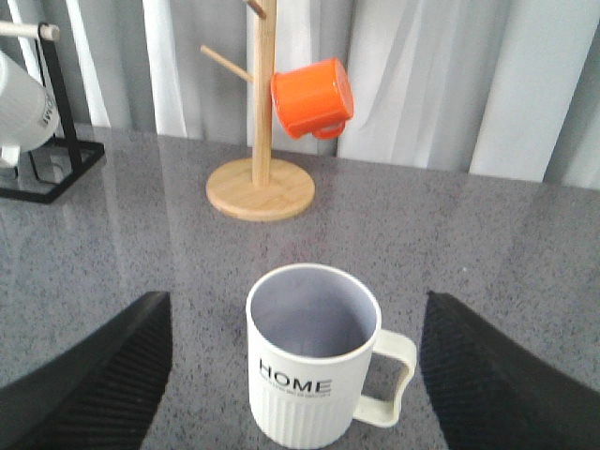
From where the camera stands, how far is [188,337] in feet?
1.260

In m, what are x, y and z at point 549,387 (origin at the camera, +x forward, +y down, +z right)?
(0.066, 0.025, 0.036)

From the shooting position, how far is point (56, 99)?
1.753ft

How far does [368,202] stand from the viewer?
1.866 feet

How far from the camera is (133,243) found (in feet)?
1.573

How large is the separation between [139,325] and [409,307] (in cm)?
36.3

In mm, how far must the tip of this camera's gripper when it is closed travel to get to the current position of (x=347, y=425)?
231

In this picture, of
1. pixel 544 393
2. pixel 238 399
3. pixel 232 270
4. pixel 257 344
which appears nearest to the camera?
pixel 544 393

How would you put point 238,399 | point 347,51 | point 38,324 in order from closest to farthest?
point 238,399 < point 38,324 < point 347,51

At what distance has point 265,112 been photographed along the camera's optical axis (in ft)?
1.685

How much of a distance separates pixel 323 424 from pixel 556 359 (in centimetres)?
22.0

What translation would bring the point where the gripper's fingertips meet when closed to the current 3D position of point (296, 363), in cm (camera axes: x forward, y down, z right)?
(13.9, 5.0, -0.3)

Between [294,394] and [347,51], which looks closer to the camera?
[294,394]

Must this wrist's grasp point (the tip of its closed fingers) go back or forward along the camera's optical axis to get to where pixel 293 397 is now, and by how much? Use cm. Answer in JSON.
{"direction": "forward", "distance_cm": 15.8}

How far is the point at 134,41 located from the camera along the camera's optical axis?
2.133 ft

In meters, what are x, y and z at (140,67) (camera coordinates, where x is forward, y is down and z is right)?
(0.669, -0.210, -0.226)

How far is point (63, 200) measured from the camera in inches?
21.07

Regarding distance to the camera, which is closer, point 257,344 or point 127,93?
point 257,344

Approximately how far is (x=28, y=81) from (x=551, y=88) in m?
0.582

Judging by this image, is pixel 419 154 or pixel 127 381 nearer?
pixel 127 381

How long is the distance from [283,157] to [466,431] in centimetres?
58.1

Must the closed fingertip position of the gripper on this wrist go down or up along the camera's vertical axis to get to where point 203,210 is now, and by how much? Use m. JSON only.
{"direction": "up", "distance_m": 0.036}

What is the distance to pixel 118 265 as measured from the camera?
450mm

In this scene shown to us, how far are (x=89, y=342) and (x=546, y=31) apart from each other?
58.1cm

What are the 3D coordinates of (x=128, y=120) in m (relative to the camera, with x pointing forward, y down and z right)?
(0.716, -0.144, -0.259)

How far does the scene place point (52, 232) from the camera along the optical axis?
48.7 centimetres

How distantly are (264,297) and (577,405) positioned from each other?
0.848ft
